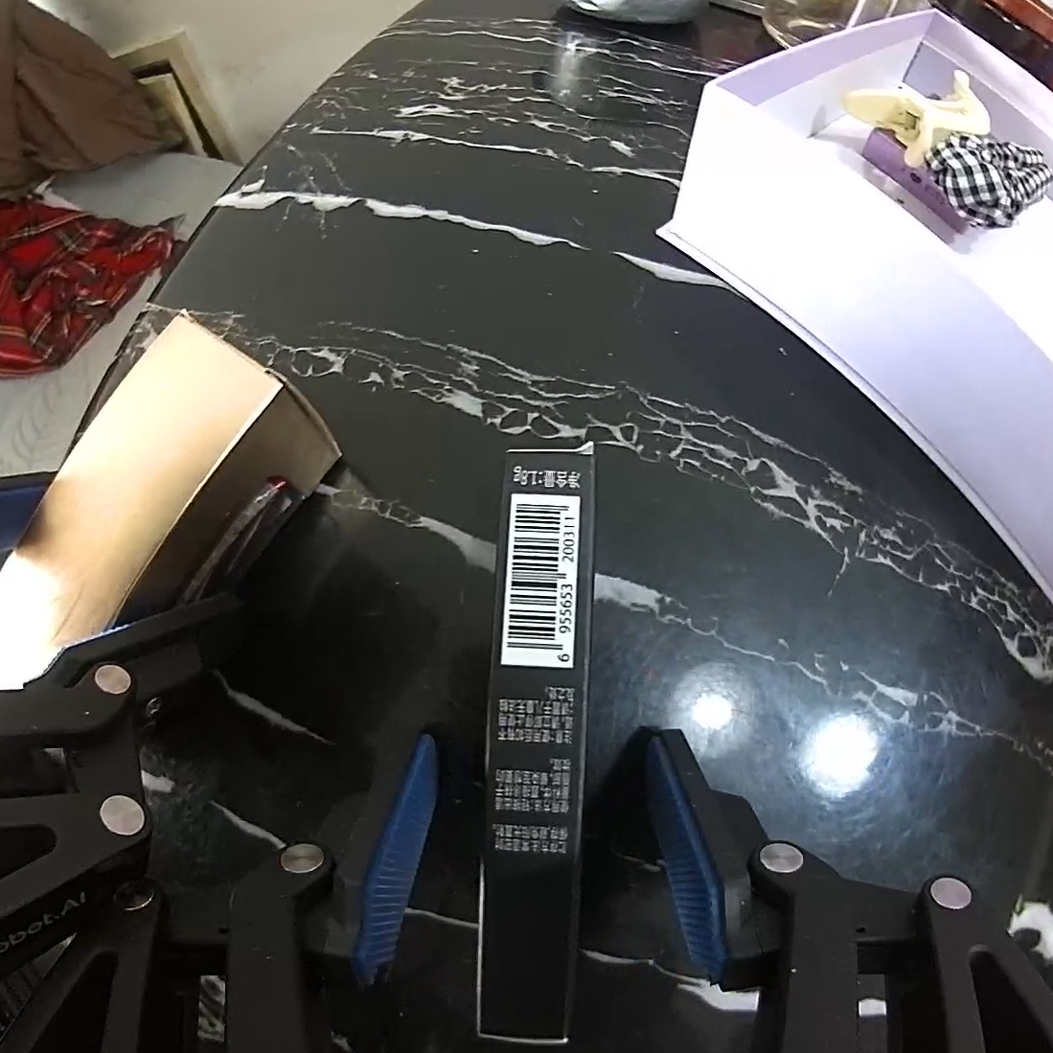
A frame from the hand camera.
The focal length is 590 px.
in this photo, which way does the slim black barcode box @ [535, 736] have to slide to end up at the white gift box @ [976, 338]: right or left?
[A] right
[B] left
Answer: [A] right
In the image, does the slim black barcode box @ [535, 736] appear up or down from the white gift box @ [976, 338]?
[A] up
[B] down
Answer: [B] down
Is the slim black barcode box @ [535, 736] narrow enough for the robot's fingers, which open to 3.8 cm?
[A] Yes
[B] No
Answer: [A] Yes
